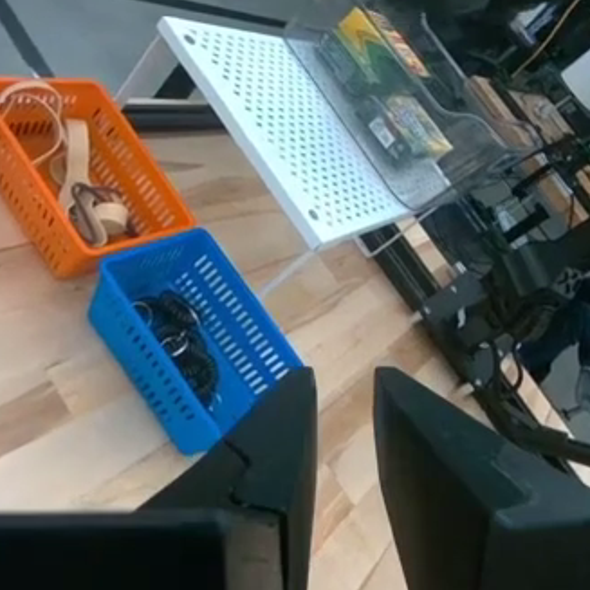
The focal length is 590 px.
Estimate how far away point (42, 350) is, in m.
0.386
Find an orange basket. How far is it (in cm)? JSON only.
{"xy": [11, 139], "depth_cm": 39.1}
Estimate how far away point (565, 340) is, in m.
2.445
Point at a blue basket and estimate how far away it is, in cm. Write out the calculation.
Position in the image: (179, 264)
Edges: (129, 373), (248, 288)
Span in the image = sqrt((248 - 129)^2 + (373 - 288)^2) = 146 px
Physical span ≈ 11.6 cm
Depth = focal length * physical span / span in the image = 590 * 11.6 / 146 = 46.9 cm
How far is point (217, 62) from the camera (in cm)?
47.1
